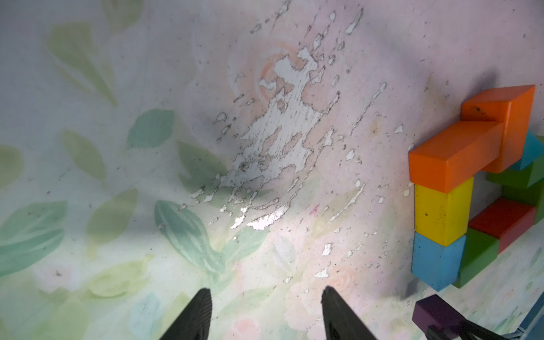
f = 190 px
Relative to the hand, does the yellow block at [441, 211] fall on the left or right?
right
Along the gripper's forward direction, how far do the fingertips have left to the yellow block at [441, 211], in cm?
6.9 cm
